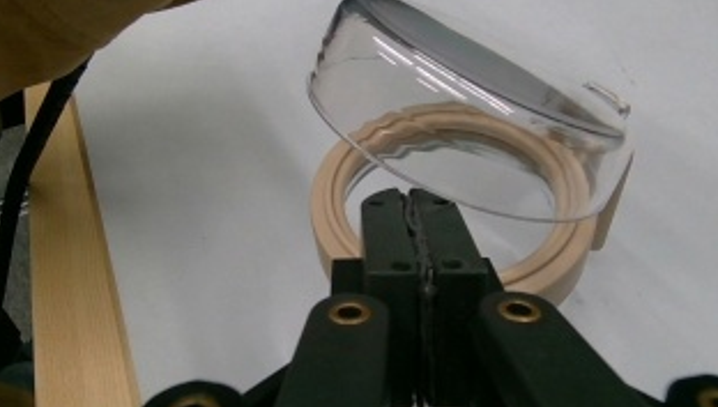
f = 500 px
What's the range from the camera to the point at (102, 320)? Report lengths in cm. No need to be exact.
The point at (102, 320) sits about 24 cm away.

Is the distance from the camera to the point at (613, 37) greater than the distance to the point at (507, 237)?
Yes

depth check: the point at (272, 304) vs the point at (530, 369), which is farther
It would be the point at (272, 304).

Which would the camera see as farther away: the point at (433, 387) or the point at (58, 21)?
That's the point at (58, 21).

